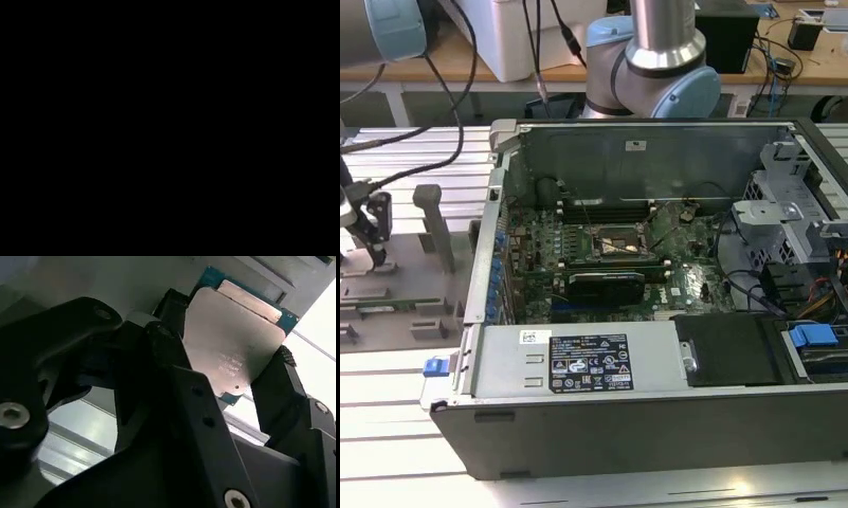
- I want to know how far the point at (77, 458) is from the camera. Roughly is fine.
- 274mm
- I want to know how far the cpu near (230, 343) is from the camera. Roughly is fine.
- 143mm
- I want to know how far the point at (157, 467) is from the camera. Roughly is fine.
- 77mm
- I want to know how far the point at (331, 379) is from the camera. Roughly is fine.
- 217mm
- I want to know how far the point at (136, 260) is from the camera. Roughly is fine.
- 181mm
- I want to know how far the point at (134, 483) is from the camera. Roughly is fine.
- 71mm
